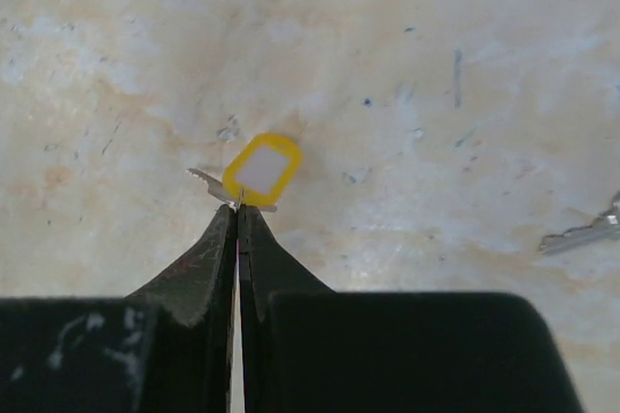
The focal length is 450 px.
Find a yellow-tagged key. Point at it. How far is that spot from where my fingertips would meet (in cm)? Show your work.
Where the fingertips would meet: at (241, 214), depth: about 14.9 cm
Yellow-tagged key: at (266, 165), depth: about 19.9 cm
Forward = object depth - fingertip depth = 19.9 - 14.9 = 5.0 cm
Right of the fingertips: about 1.0 cm
Down from the fingertips: about -1.4 cm
Straight-line distance = sqrt(forward^2 + right^2 + down^2) = sqrt(5.0^2 + 1.0^2 + (-1.4)^2) = 5.3 cm
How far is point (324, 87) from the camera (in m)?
0.198
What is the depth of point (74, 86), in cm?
21.1
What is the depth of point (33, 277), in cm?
22.0
